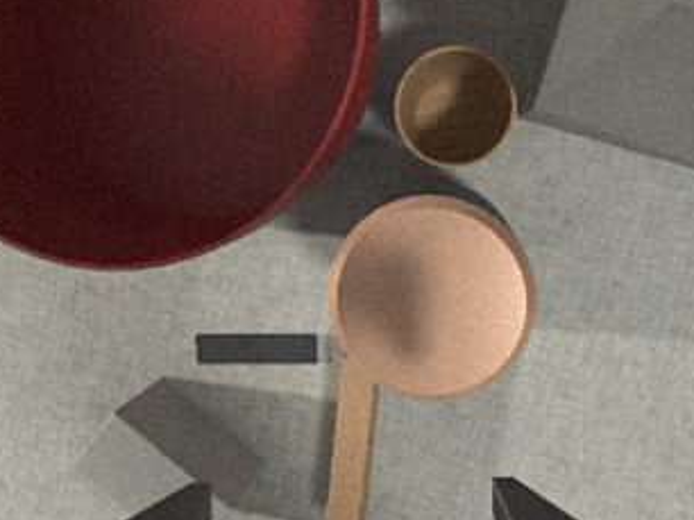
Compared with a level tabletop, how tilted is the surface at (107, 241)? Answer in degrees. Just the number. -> 85
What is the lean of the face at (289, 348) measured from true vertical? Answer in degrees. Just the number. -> 89
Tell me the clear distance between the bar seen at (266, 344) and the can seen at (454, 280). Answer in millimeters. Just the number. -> 46
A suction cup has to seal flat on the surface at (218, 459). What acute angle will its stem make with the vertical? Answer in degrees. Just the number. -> 90
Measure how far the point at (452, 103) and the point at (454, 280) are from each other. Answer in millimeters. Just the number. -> 127
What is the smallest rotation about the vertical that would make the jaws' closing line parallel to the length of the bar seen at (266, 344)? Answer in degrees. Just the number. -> 2
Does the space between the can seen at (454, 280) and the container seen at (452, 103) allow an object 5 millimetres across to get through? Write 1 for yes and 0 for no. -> 1
